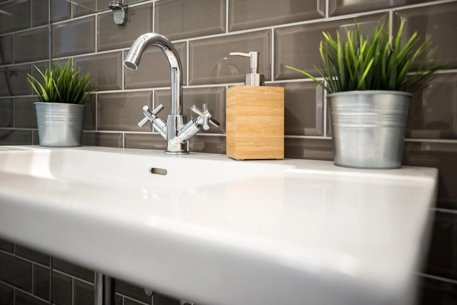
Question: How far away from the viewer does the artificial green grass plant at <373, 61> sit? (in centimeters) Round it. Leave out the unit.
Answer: 62

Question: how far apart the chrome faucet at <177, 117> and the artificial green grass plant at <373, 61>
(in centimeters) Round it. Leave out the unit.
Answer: 38

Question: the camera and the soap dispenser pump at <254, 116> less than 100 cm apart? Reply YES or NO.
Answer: YES

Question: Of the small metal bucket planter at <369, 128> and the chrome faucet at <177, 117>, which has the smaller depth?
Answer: small metal bucket planter

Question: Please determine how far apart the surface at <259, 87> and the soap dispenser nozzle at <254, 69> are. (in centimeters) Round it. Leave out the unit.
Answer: 5

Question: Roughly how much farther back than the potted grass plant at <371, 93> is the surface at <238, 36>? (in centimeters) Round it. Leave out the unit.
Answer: 25

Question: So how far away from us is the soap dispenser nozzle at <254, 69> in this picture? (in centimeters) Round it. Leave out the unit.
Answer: 75

